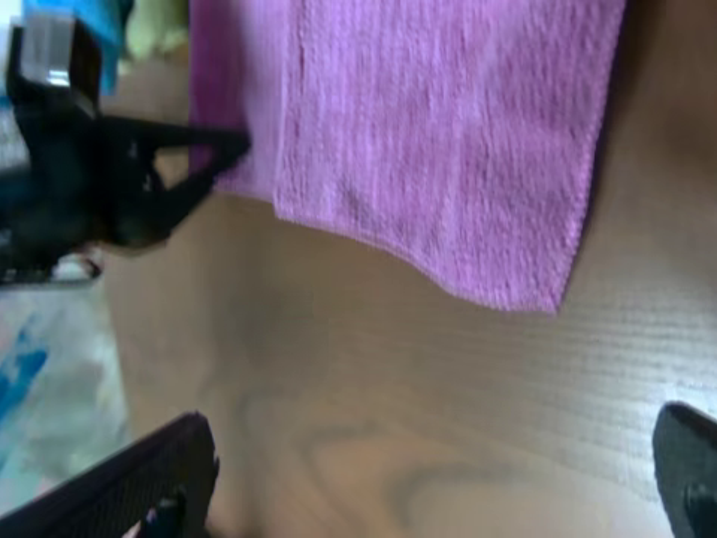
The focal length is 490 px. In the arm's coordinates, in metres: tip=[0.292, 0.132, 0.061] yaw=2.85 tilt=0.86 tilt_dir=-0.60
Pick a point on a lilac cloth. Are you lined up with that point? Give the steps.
Lilac cloth: at (418, 105)
Where the gripper would land if it went straight down: (608, 352)
Gap right in the image: about -0.084 m
Gap up in the image: about 0.078 m
Image right, in the arm's axes = (cos(yaw), sin(yaw)) = (cos(2.85), sin(2.85)) = (-0.958, 0.287)
Image up, in the arm's axes = (-sin(yaw), cos(yaw)) = (-0.287, -0.958)
Move = gap right * image right + gap up * image up = -0.084 * (-0.958, 0.287) + 0.078 * (-0.287, -0.958) = (0.058, -0.099) m
New position = tip + move = (0.292, 0.132) + (0.058, -0.099) = (0.350, 0.033) m
Length of the move = sqrt(0.058^2 + (-0.099)^2) = 0.115 m
Lined up (within 0.02 m)? 0.115 >= 0.02, so no
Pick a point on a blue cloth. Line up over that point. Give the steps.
Blue cloth: at (106, 21)
Where the gripper would land if it went straight down: (608, 352)
Gap right in the image: about -0.380 m
Gap up in the image: about 0.161 m
Image right, in the arm's axes = (cos(yaw), sin(yaw)) = (cos(2.85), sin(2.85)) = (-0.958, 0.287)
Image up, in the arm's axes = (-sin(yaw), cos(yaw)) = (-0.287, -0.958)
Move = gap right * image right + gap up * image up = -0.380 * (-0.958, 0.287) + 0.161 * (-0.287, -0.958) = (0.318, -0.263) m
New position = tip + move = (0.292, 0.132) + (0.318, -0.263) = (0.610, -0.131) m
Length of the move = sqrt(0.318^2 + (-0.263)^2) = 0.413 m
Lined up before moving (within 0.02 m)? 0.413 >= 0.02, so no
